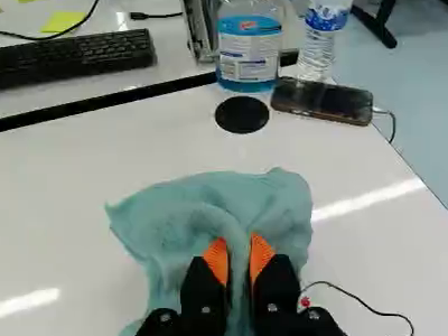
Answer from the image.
How far does the phone located at (324, 103) extend at its longest? Use cm. Roughly is fine. around 16 cm
